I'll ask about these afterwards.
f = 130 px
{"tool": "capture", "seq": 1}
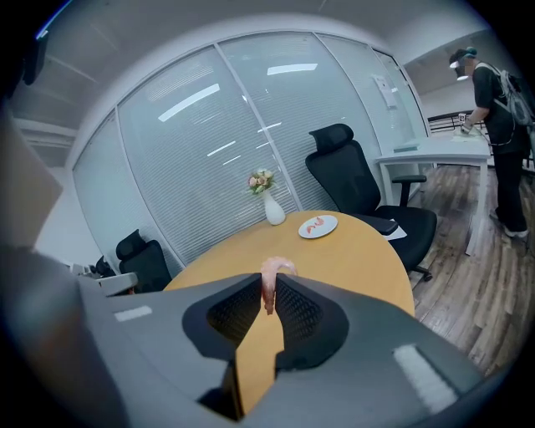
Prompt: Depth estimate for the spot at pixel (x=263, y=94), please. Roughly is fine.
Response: 76 centimetres.

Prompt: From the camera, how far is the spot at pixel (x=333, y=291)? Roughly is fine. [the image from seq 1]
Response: 6 centimetres.

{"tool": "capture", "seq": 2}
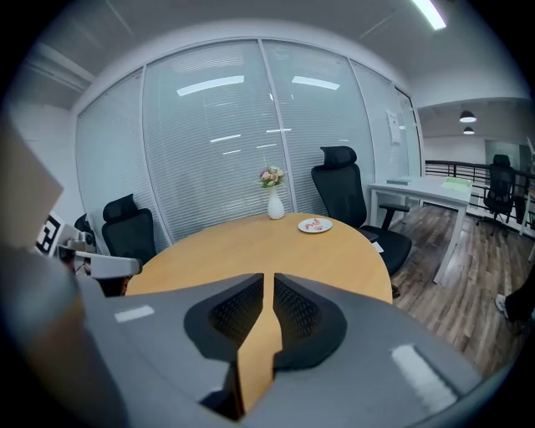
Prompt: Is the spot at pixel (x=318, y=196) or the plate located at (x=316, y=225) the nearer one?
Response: The plate located at (x=316, y=225).

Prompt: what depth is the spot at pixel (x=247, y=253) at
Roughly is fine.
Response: 47 centimetres.

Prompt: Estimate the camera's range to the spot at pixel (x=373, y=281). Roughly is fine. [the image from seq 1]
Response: 19 centimetres.

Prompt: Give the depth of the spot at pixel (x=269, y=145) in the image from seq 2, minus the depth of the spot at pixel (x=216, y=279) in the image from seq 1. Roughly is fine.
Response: 47 centimetres.

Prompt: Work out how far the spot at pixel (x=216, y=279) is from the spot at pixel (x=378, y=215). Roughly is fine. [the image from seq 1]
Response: 110 centimetres.

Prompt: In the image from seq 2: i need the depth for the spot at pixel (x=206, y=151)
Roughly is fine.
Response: 84 centimetres.

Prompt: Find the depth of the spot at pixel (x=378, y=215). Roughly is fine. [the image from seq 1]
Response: 77 centimetres.

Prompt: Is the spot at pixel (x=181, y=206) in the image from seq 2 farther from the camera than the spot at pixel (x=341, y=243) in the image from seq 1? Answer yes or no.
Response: Yes.

